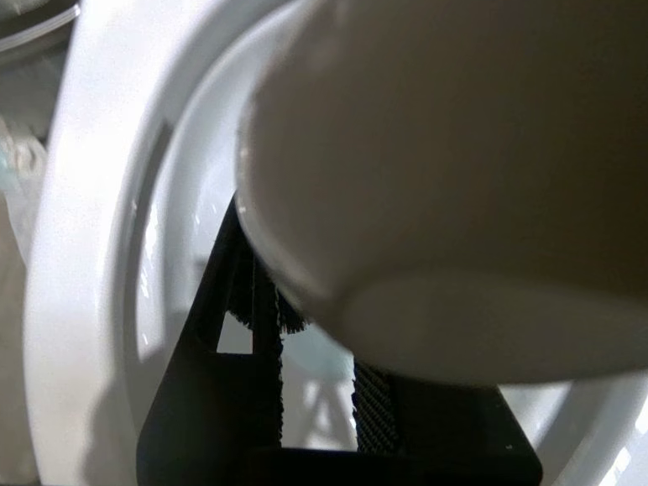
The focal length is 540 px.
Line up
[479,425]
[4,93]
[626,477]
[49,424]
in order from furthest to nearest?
[4,93] > [626,477] > [49,424] > [479,425]

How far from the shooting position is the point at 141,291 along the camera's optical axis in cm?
30.7

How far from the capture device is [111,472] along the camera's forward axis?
0.834ft

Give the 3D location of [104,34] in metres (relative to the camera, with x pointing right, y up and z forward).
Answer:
(-0.111, 0.106, 0.258)

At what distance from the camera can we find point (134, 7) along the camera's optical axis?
0.260 m

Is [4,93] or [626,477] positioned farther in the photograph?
[4,93]

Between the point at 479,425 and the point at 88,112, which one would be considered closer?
the point at 479,425

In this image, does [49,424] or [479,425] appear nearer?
[479,425]

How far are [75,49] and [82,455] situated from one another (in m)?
0.202

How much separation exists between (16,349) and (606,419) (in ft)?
2.082

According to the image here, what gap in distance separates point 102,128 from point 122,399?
0.450 feet

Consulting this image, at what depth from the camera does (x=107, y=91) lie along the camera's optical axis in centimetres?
25.9

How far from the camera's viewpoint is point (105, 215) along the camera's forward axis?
0.259 m

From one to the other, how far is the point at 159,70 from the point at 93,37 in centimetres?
3.8

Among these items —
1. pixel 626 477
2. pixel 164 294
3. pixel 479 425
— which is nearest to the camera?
pixel 479 425

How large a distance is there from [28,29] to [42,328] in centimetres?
24.2

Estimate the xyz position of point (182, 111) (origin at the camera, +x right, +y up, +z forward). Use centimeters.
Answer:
(-8.5, 8.0, 31.5)

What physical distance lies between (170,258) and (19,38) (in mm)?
204

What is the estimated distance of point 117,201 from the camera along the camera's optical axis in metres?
0.260

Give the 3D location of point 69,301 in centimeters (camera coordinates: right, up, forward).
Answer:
(-12.6, -2.9, 25.5)

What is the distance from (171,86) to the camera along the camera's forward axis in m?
0.274

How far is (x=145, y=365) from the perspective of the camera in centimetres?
30.3

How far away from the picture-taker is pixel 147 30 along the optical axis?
261mm
